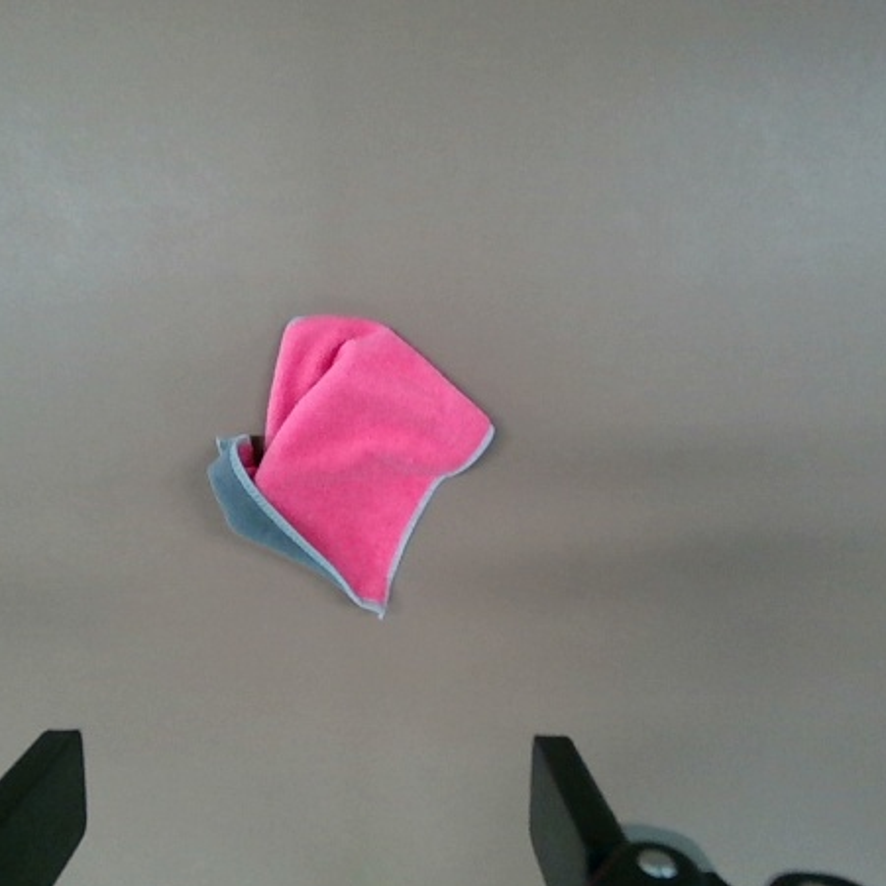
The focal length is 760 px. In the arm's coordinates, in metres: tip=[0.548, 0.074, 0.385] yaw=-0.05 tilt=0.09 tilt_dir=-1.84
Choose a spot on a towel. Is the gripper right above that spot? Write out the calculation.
Towel: pixel (368, 427)
Going straight down, the gripper lands at: (355, 452)
Gap right in the picture ≈ 0.008 m
Gap up in the picture ≈ 0.017 m
Picture right, in the arm's axes = (cos(yaw), sin(yaw)) = (cos(-0.05), sin(-0.05)) = (0.999, -0.050)
Picture up, in the arm's axes = (-sin(yaw), cos(yaw)) = (0.050, 0.999)
Move = gap right × picture right + gap up × picture up = 0.008 × (0.999, -0.050) + 0.017 × (0.050, 0.999) = (0.009, 0.017) m
New position = tip + move = (0.548, 0.074) + (0.009, 0.017) = (0.557, 0.091) m
Distance to move = √(0.009² + 0.017²) = 0.019 m
Lined up (within 0.02 m)? 0.019 < 0.02, so yes
